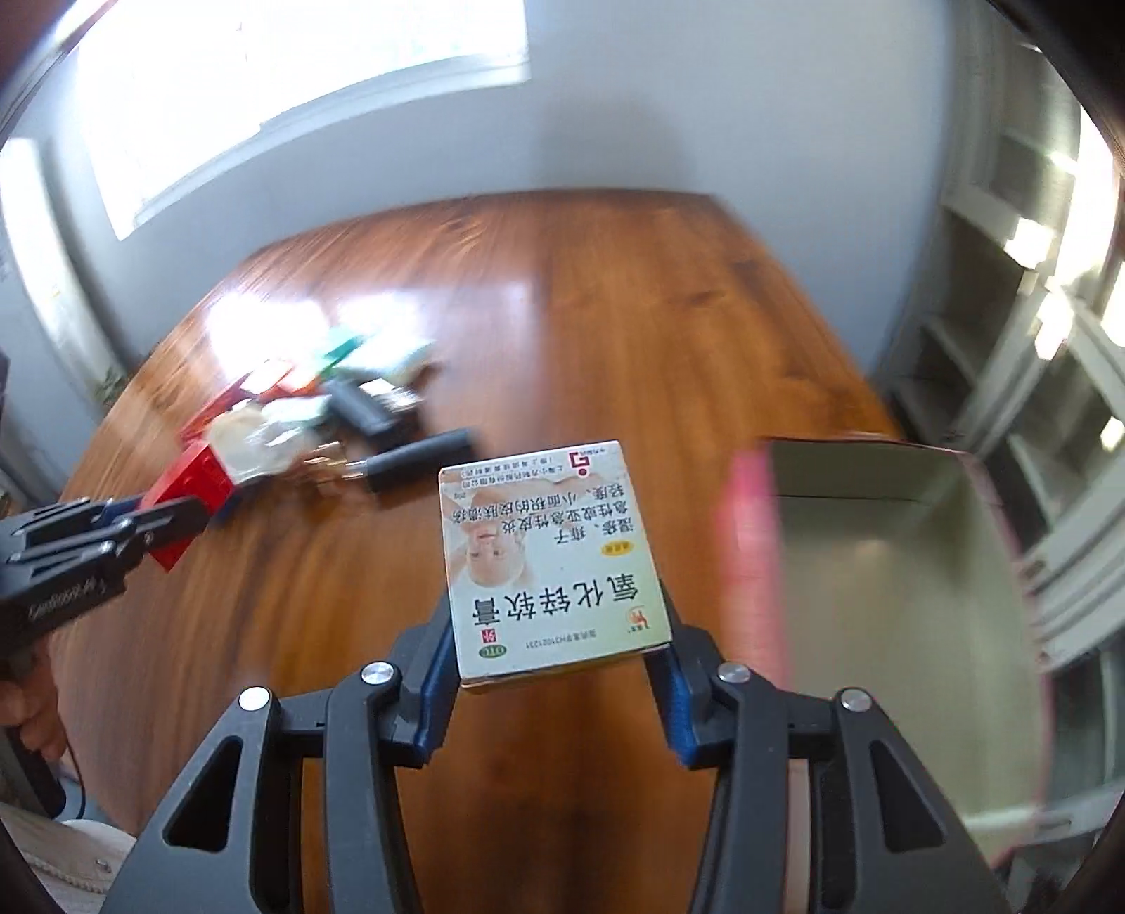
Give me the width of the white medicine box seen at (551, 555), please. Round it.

My estimate is 4 centimetres.

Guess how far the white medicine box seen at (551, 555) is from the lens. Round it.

9 centimetres or so.

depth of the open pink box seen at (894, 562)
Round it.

I'd say 19 centimetres.

